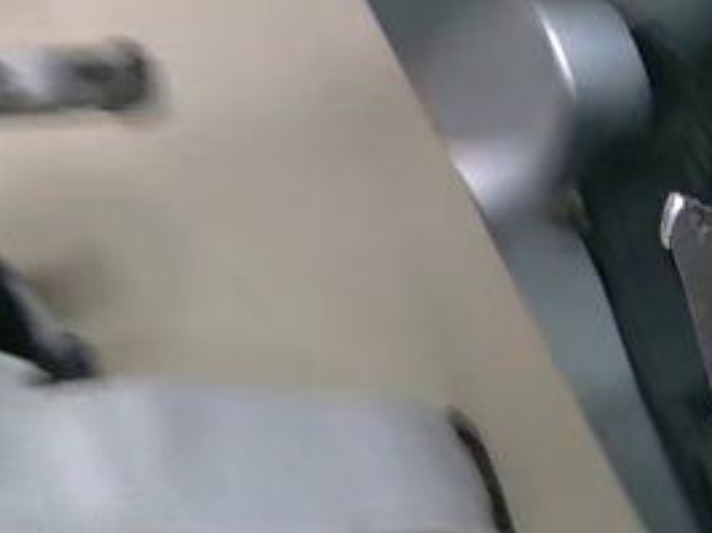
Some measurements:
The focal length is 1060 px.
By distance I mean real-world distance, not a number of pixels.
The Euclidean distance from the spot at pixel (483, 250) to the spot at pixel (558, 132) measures 19.4 centimetres.
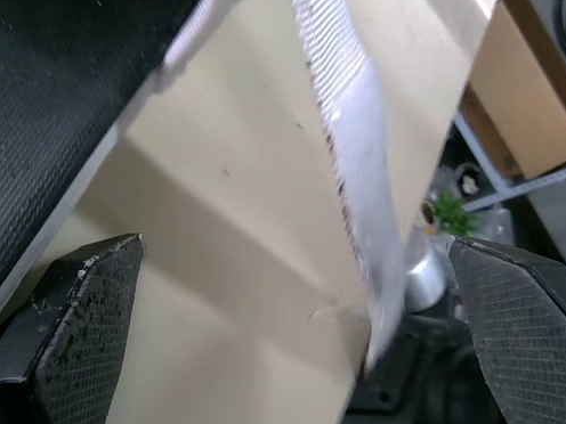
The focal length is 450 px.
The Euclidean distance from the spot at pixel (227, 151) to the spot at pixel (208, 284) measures 4.1 centimetres.
